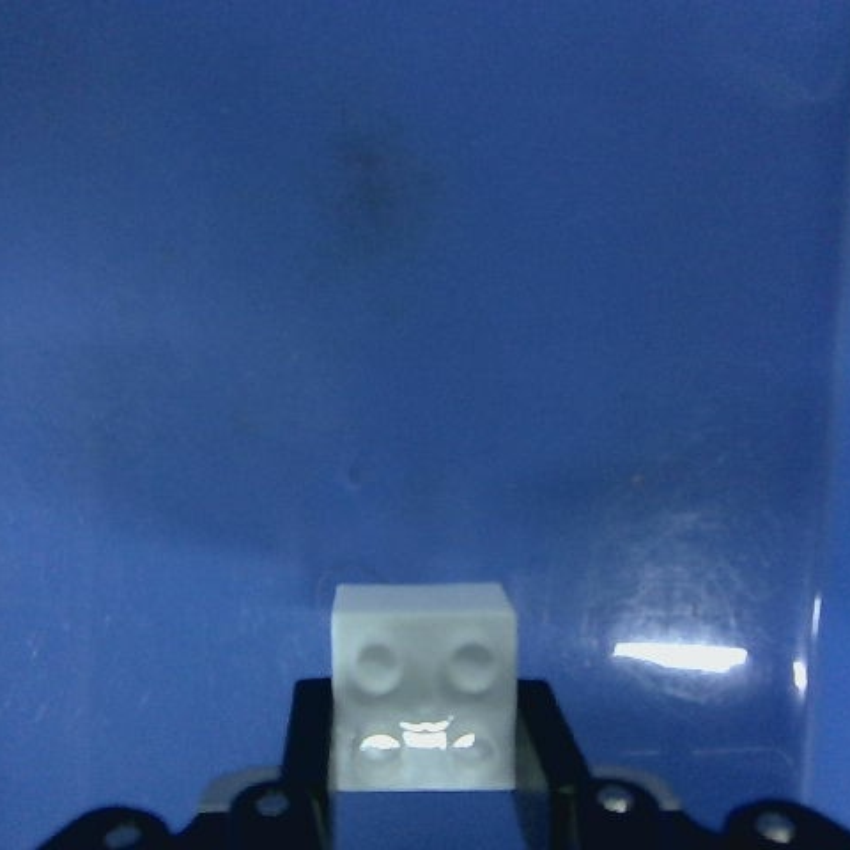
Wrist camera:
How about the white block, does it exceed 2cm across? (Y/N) Y
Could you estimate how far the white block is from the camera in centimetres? ~14.7cm
